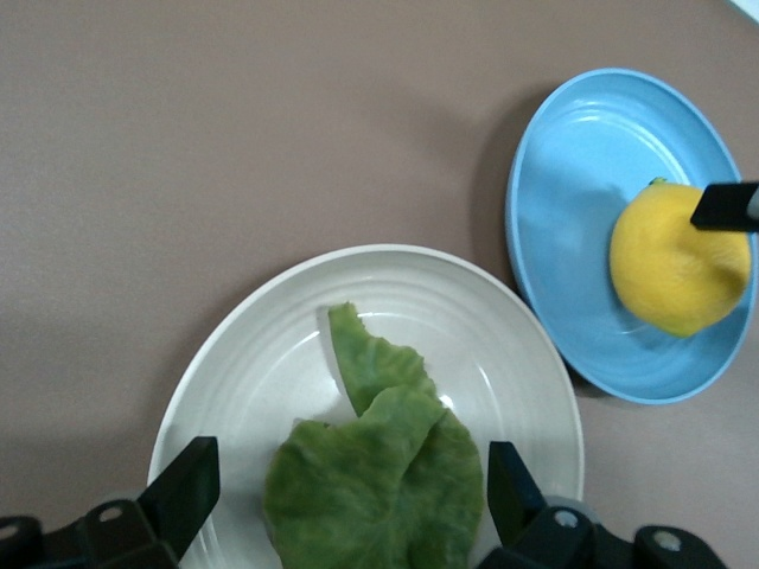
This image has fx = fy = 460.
Q: If I wanted my jaws lined up with the blue plate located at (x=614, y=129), how far would I slide sideways, in inches?
A: 6.2 inches to the right
Q: Tell me the along-axis distance from the gripper's tips to the dark green lettuce located at (x=377, y=491). Report lengths in inches.
A: approx. 1.0 inches
Q: Give me the in-plane correction for aiming the gripper at the lemon. Report lengths in inches.
A: 6.3 inches to the right; 2.5 inches up
Q: How far in front of the tool tip does the blue plate sit along the gripper's pointing direction, ignoring sideways offset, in inches?
A: approx. 5.6 inches
Q: aim check on the dark green lettuce located at (x=377, y=491), tolerance 0.5 inches
A: no
Q: how far ahead along the gripper direction is the lemon
Report lengths in inches.
A: approx. 2.9 inches
